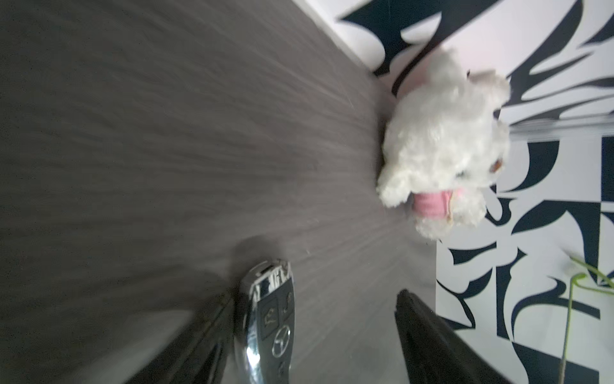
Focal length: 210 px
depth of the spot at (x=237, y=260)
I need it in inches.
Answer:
Maybe 4.0 inches.
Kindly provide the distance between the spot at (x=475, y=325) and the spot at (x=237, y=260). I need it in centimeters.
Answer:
It comes to 75.9 centimeters.
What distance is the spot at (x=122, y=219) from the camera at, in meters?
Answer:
I'd estimate 0.069 meters.
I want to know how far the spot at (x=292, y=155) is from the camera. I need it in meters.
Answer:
It's roughly 0.136 meters from the lens.
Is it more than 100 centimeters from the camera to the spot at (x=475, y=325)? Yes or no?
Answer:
no
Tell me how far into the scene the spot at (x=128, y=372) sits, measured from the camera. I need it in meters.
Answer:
About 0.070 meters.
